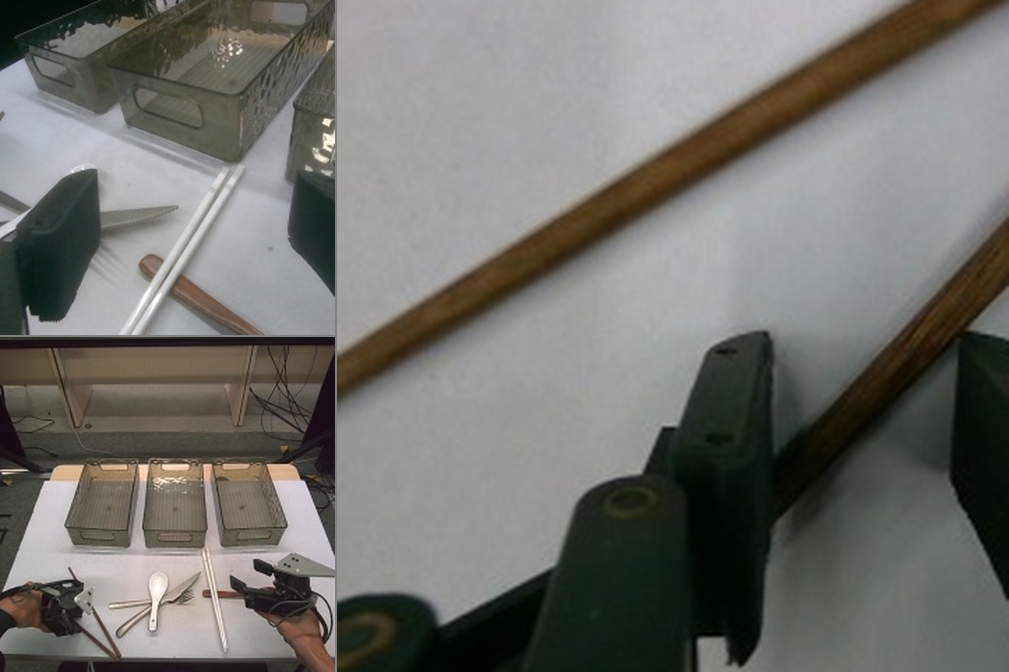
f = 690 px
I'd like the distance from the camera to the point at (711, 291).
Roughly 10.7 cm from the viewpoint.
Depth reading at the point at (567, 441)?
11.6 cm, roughly.
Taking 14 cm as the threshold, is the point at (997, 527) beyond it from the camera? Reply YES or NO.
NO.
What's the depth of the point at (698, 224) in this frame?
Somewhere near 10.5 cm.
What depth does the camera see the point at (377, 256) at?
The point at (377, 256) sits about 11.6 cm away.
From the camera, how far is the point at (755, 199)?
The point at (755, 199) sits about 10.3 cm away.
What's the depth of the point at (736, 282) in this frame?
Looks like 10.6 cm.
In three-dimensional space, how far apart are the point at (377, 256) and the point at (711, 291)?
Best guess: 5.1 cm.
